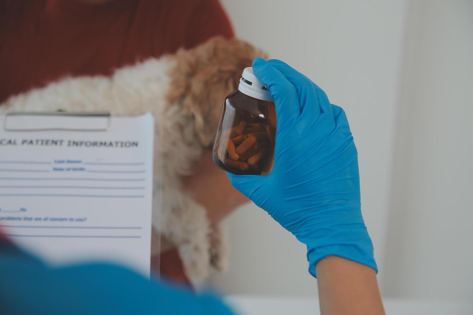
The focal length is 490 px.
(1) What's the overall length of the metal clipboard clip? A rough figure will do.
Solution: About 113 millimetres.
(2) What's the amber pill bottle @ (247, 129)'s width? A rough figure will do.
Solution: About 49 millimetres.
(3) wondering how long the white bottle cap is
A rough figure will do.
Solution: About 33 millimetres.
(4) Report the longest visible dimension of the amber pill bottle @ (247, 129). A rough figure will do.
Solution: About 91 millimetres.
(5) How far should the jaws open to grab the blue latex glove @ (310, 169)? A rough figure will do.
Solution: About 107 millimetres.
